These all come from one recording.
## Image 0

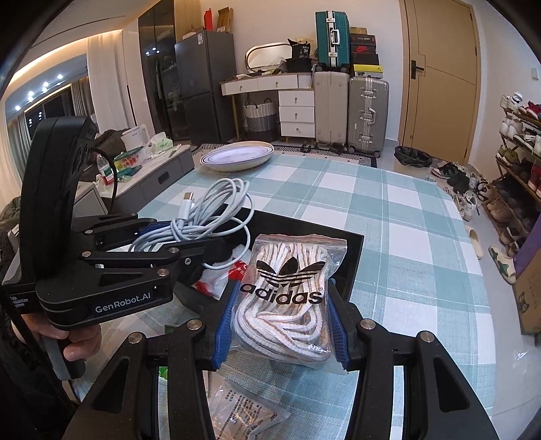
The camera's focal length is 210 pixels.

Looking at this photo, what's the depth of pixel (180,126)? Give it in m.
2.29 m
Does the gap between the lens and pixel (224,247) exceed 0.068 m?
yes
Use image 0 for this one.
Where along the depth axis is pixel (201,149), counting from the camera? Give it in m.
2.11 m
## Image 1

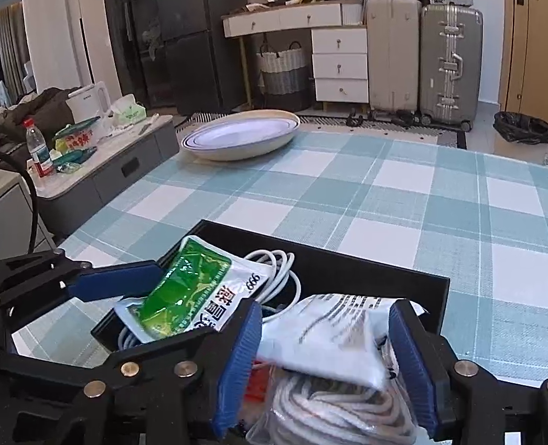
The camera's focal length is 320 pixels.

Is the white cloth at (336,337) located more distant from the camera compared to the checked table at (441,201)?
no
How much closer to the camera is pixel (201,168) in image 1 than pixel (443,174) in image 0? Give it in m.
0.86 m
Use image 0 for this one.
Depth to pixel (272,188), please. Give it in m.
0.43 m
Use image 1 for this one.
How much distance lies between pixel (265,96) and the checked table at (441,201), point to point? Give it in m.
2.05 m
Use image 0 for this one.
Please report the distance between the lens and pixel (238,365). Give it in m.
0.17 m
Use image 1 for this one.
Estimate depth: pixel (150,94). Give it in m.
2.70 m
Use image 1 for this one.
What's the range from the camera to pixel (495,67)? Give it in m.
1.62 m
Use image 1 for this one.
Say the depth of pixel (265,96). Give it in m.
2.18 m
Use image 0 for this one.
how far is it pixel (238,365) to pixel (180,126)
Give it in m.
2.96 m
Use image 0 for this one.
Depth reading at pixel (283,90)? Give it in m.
1.60 m
